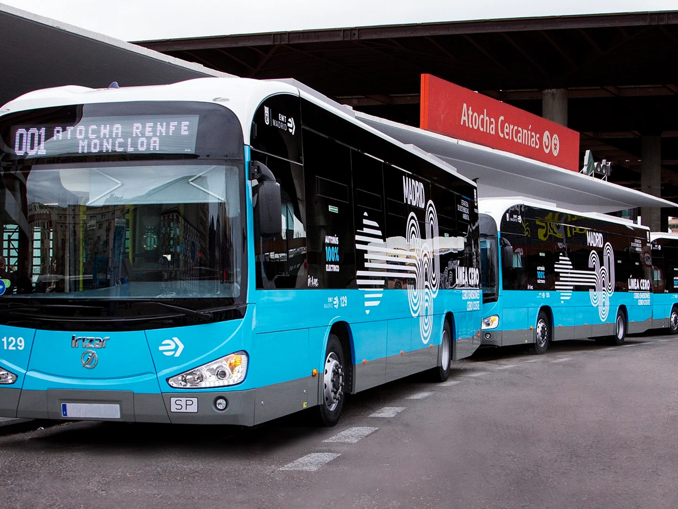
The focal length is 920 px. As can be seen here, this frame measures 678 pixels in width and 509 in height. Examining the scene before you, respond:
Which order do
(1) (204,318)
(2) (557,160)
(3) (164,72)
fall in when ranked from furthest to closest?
1. (2) (557,160)
2. (3) (164,72)
3. (1) (204,318)

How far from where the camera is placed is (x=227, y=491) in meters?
6.14

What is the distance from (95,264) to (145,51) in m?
7.47

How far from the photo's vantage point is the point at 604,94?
45478 mm

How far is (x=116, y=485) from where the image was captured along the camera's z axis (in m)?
6.30

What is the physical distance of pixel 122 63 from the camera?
14.3 metres

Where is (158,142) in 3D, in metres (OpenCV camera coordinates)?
(-1.41, -0.88, 7.24)

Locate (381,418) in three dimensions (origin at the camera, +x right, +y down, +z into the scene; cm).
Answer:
(45, 174, 976)

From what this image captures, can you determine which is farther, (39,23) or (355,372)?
(39,23)

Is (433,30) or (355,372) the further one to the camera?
(433,30)

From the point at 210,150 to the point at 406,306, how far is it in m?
4.67

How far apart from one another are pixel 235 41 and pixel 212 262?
1412 inches

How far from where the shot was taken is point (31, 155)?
7.46 meters

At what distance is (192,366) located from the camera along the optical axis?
7022 millimetres

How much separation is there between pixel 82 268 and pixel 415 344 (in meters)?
5.53

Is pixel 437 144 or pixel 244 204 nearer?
pixel 244 204

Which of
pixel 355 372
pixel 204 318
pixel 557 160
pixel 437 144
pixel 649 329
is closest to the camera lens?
pixel 204 318

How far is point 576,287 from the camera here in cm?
2153

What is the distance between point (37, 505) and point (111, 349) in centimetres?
164

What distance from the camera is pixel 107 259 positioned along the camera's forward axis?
711cm

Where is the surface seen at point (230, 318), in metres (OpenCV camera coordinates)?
(-0.82, 0.49, 7.02)

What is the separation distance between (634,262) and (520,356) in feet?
25.7

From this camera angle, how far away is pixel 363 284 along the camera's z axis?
9762 millimetres
